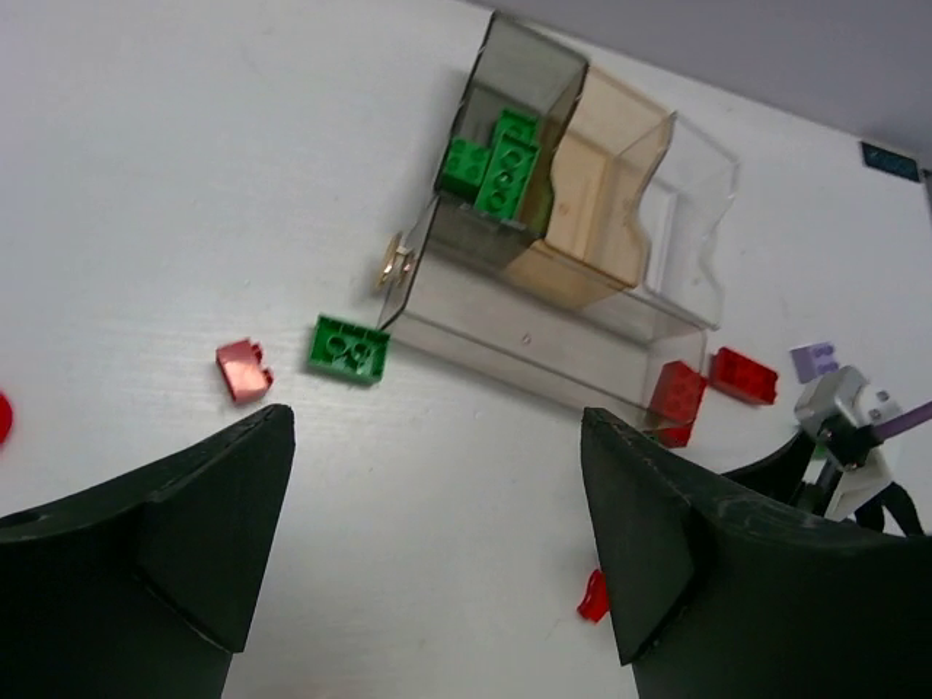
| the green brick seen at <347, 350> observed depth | 14 inches |
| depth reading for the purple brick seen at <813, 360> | 21 inches |
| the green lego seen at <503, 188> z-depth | 17 inches |
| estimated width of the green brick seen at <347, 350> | 2 inches |
